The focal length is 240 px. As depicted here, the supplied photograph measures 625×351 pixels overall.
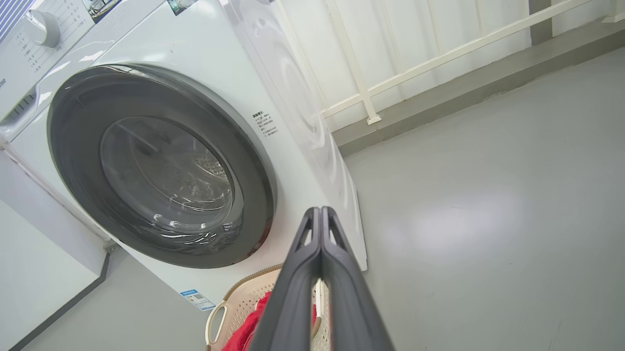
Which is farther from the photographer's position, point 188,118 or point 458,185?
point 458,185

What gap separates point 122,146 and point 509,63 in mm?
1522

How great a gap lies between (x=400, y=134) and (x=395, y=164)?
25.4 cm

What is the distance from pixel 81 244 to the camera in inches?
56.18

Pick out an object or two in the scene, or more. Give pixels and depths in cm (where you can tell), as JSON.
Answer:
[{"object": "white railing", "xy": [442, 56], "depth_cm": 108.0}, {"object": "red clothes", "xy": [246, 331]}, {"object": "washing machine", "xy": [205, 53], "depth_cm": 38.1}, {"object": "basket", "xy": [229, 311], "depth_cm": 58.9}]

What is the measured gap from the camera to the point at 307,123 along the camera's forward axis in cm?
56.5

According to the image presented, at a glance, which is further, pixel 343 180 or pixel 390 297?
pixel 343 180

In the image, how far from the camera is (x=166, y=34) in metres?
0.37

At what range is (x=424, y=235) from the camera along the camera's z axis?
2.046 feet

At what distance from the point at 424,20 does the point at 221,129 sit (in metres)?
1.12

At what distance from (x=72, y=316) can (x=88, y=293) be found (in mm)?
157

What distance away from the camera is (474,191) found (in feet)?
2.16

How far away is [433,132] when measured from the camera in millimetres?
1015

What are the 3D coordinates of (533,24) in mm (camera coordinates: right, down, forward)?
(1057, -701, 1065)

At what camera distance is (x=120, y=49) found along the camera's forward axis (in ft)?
1.26

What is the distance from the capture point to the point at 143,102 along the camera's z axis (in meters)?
0.40

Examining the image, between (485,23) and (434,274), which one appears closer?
(434,274)

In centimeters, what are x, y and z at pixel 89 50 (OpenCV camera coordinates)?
(-37.7, -20.8, 38.9)
